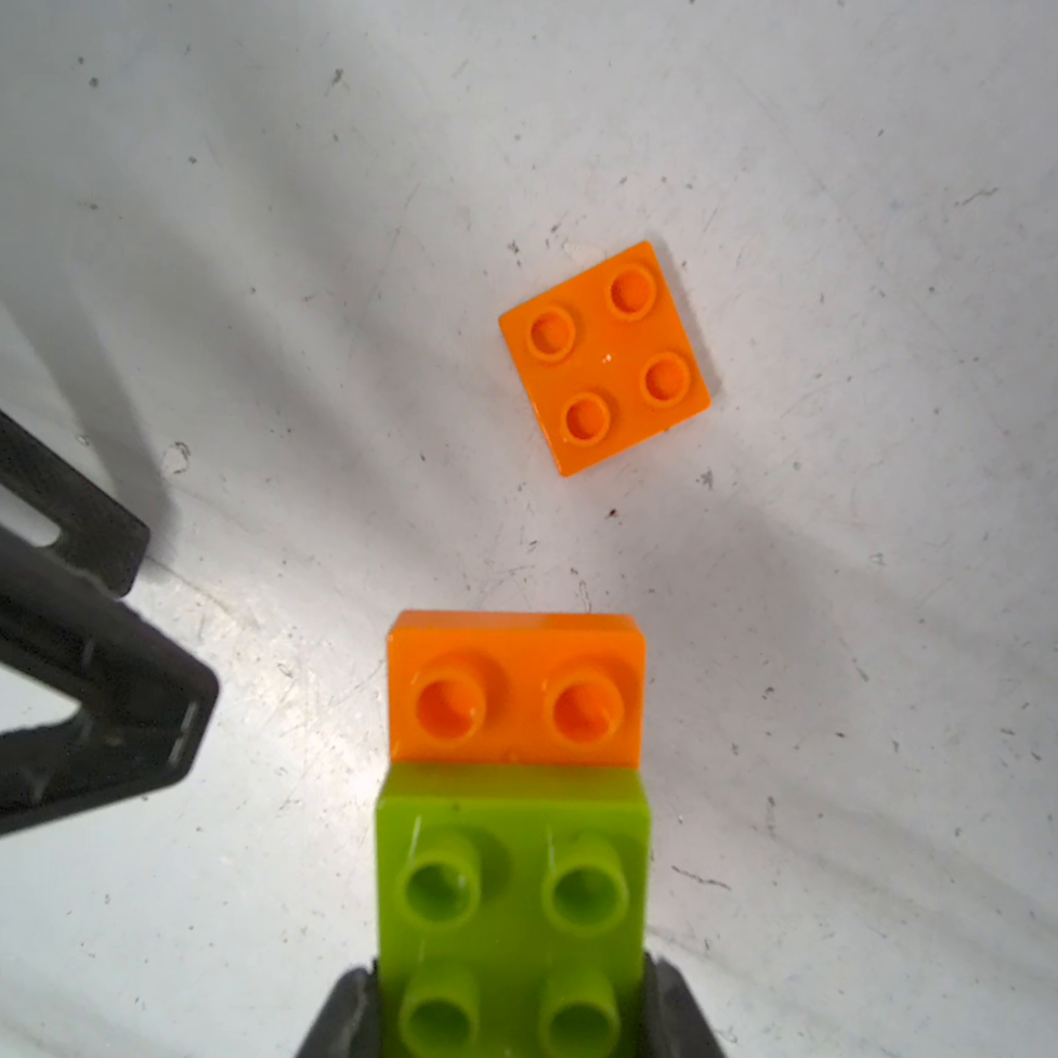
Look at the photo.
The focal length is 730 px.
Question: distance between the thin orange plate at (514, 686) and the long lime green brick at (514, 880)?
Answer: 0.8 inches

Question: What is the longest measurement of the thin orange plate?
Answer: 1.2 inches

